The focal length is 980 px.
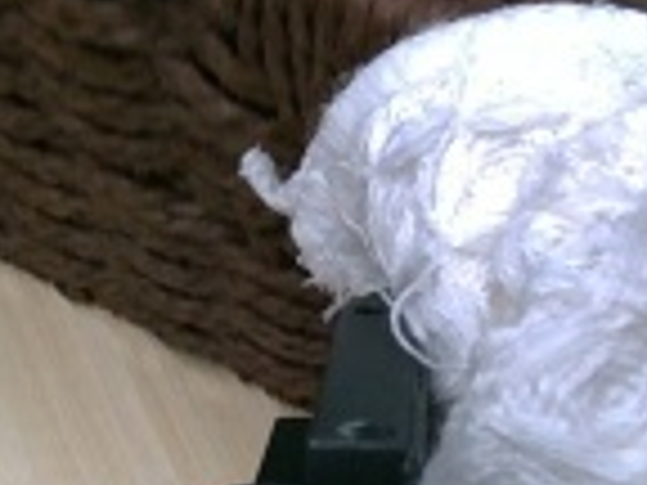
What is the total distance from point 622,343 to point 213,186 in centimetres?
9.3

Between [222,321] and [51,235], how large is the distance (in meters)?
0.041

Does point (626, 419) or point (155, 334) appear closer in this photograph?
point (626, 419)

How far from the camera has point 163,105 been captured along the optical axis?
0.146 m

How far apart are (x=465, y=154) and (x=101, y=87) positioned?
8.2cm

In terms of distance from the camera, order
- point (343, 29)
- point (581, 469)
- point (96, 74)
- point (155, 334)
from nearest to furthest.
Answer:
point (581, 469) → point (343, 29) → point (96, 74) → point (155, 334)

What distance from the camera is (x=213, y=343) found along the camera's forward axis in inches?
8.06

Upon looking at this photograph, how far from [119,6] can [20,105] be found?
0.147 ft

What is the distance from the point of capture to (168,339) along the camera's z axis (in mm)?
214

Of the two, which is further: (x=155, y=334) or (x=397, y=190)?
(x=155, y=334)

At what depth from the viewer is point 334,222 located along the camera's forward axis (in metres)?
0.096

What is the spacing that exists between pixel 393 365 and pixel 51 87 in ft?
0.311

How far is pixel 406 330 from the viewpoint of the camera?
0.087m

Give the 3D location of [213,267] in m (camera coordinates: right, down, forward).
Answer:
(-0.019, 0.005, 0.179)

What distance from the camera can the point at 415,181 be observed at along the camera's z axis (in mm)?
84

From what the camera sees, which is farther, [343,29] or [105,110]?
[105,110]

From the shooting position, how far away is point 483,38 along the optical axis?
0.275 feet

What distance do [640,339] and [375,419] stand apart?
2.1cm

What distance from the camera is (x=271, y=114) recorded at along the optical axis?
0.415 feet

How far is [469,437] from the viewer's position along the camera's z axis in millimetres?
73

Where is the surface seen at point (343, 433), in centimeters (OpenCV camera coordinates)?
(0.2, 1.5, 7.4)

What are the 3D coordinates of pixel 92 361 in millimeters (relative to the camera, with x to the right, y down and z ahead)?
(-50, 26, 221)

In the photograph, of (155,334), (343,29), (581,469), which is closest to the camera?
(581,469)
